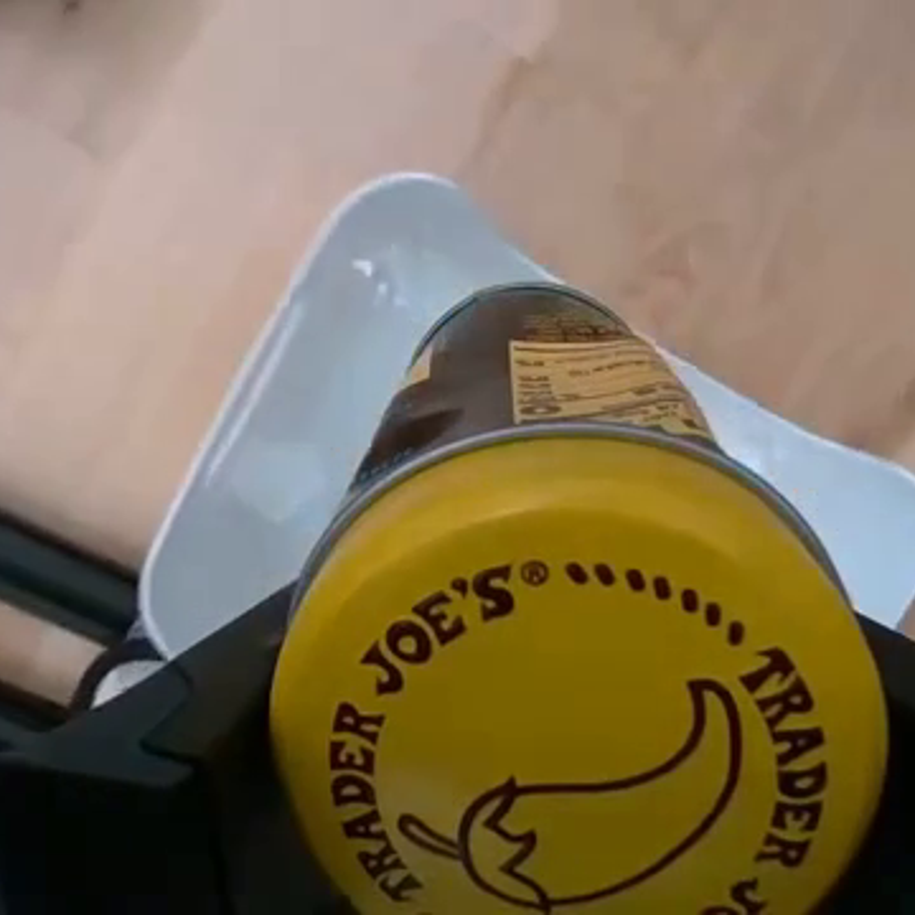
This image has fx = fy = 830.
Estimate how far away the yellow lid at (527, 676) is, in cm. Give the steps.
Real size ≈ 4.5 cm
Opposite edges: (275, 676), (875, 676)
Size in the image = 875 - 275 = 600 px
Depth = focal length * real size / size in the image = 830 * 4.5 / 600 = 6.2 cm
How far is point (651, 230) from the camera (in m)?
0.284
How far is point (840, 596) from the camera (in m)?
0.062
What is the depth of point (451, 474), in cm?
6.2
